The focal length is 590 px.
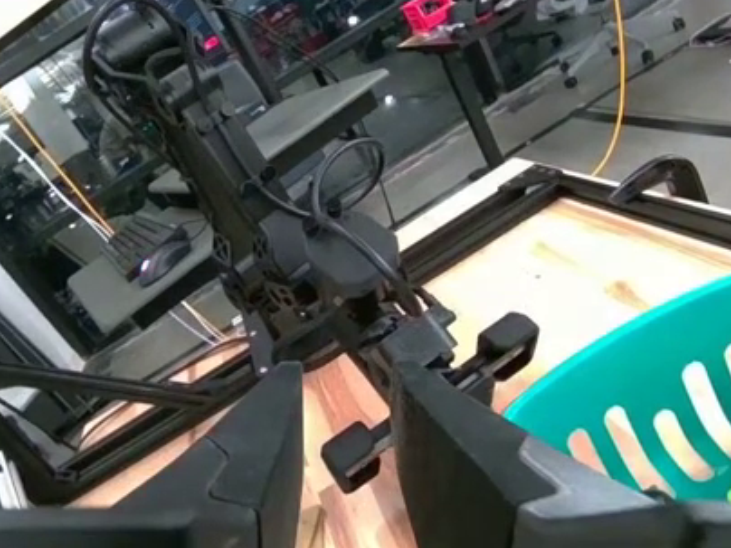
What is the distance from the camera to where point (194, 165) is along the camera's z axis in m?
0.52

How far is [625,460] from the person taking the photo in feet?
1.27

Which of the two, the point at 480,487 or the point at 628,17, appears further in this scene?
the point at 628,17

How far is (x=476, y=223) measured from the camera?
2.488 ft

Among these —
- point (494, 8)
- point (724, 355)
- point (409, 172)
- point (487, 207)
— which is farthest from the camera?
point (409, 172)

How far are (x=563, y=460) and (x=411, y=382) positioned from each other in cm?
3.1

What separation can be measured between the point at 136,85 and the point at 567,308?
0.43 meters

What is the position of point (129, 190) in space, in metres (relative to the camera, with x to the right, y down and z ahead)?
(-1.386, -0.490, 3.317)

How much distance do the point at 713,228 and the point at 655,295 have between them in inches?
3.29

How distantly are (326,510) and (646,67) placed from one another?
10.903 ft

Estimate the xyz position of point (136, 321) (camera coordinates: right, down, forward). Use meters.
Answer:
(-0.422, 0.086, 1.040)

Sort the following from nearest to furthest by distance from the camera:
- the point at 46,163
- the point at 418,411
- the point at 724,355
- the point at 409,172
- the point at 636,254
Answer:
the point at 418,411 < the point at 724,355 < the point at 636,254 < the point at 46,163 < the point at 409,172

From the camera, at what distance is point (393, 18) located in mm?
3467

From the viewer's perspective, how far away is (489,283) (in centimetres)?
65.5

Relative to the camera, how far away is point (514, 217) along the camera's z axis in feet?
2.40

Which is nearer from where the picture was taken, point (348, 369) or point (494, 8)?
point (348, 369)

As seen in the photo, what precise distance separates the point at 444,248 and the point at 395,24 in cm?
309.9

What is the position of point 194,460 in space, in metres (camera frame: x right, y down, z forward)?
(-0.020, 0.022, 0.066)

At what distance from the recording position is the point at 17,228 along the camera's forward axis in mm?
3136

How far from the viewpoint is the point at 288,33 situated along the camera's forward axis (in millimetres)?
3369

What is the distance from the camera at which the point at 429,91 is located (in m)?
3.69

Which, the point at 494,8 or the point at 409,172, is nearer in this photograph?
the point at 494,8

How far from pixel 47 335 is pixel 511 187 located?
127.46 inches
